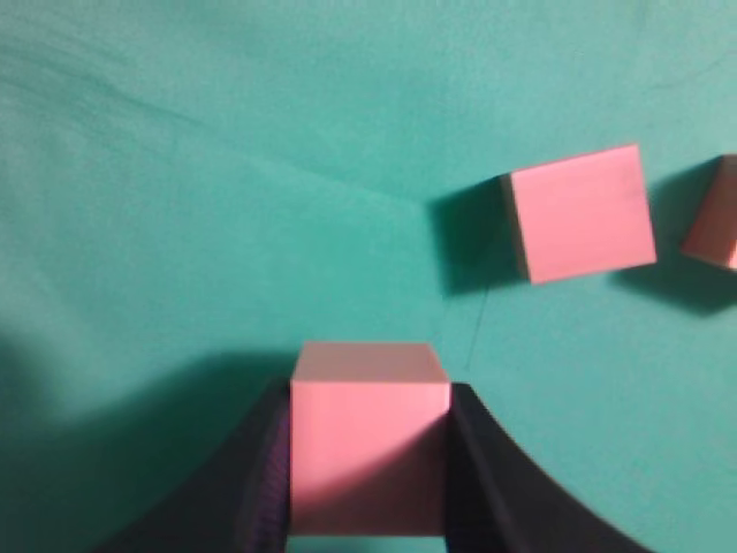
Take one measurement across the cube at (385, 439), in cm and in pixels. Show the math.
Physical size: about 2.8 cm
Opposite edges: (292, 438), (444, 440)
Size in the image = sqrt((444 - 292)^2 + (440 - 438)^2) = 152 px
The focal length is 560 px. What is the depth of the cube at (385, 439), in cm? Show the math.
Distance = focal length * physical size / size in the image = 560 * 2.8 / 152 = 10.3 cm
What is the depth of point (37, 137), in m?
0.195
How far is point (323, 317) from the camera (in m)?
0.186
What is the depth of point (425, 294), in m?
0.180
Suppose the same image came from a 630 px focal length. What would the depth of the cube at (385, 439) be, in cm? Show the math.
Distance = focal length * physical size / size in the image = 630 * 2.8 / 152 = 11.6 cm
